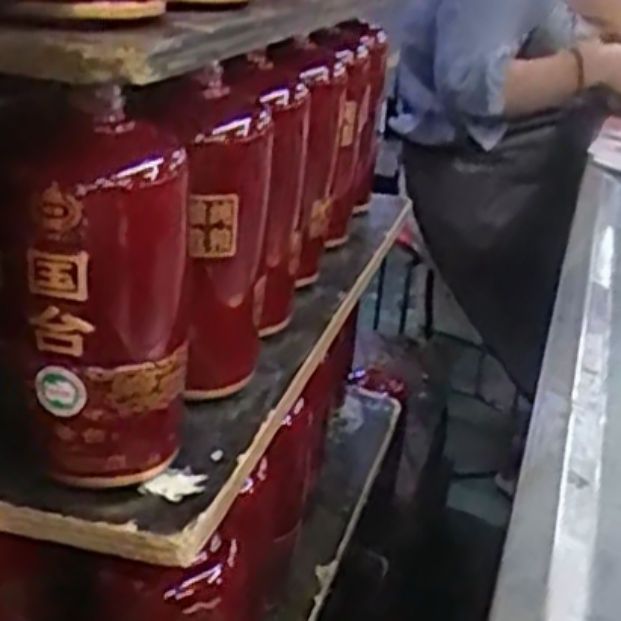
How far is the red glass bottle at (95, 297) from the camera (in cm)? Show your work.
Edge pixels: (97, 111), (93, 489)
Actual size ≈ 17.1 cm
Size in the image = sqrt((97 - 93)^2 + (489 - 111)^2) = 378 px
Focal length ≈ 1000 px
Depth = focal length * actual size / size in the image = 1000 * 17.1 / 378 = 45.2 cm
